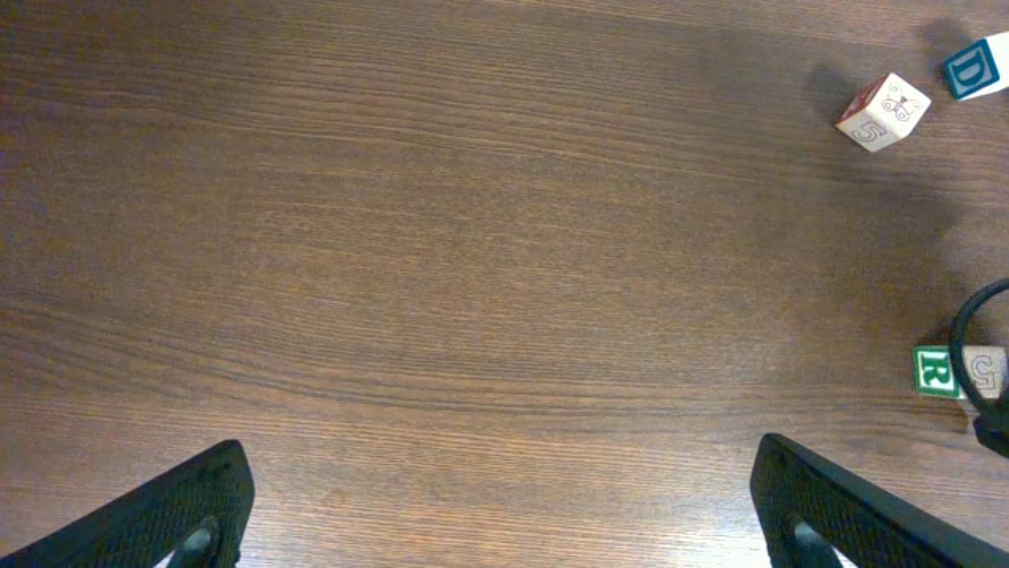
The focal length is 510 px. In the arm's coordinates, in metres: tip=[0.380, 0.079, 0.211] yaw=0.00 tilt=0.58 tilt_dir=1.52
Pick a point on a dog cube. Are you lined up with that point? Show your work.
Dog cube: pixel (880, 117)
Where the gripper would land: (492, 385)
Offset right in the image ~ 0.237 m
Offset up in the image ~ 0.165 m
Image right, in the arm's axes = (cos(yaw), sin(yaw)) = (cos(0.00), sin(0.00)) = (1.000, 0.000)
Image up, in the arm's axes = (-sin(yaw), cos(yaw)) = (0.000, 1.000)
Move = offset right * image right + offset up * image up = 0.237 * (1.000, 0.000) + 0.165 * (0.000, 1.000) = (0.237, 0.165) m
Target = tip + move = (0.380, 0.079) + (0.237, 0.165) = (0.617, 0.244) m
Distance to move = sqrt(0.237**2 + 0.165**2) = 0.289 m
Lined up (within 0.02 m)? 0.289 >= 0.02, so no
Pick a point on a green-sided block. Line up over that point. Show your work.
Green-sided block: pixel (934, 369)
Where the gripper would land: (492, 385)
Offset right in the image ~ 0.277 m
Offset up in the image ~ 0.011 m
Image right, in the arm's axes = (cos(yaw), sin(yaw)) = (cos(0.00), sin(0.00)) = (1.000, 0.000)
Image up, in the arm's axes = (-sin(yaw), cos(yaw)) = (0.000, 1.000)
Move = offset right * image right + offset up * image up = 0.277 * (1.000, 0.000) + 0.011 * (0.000, 1.000) = (0.277, 0.011) m
Target = tip + move = (0.380, 0.079) + (0.277, 0.011) = (0.657, 0.090) m
Distance to move = sqrt(0.277**2 + 0.011**2) = 0.277 m
Lined up already (within 0.02 m)? 0.277 >= 0.02, so no
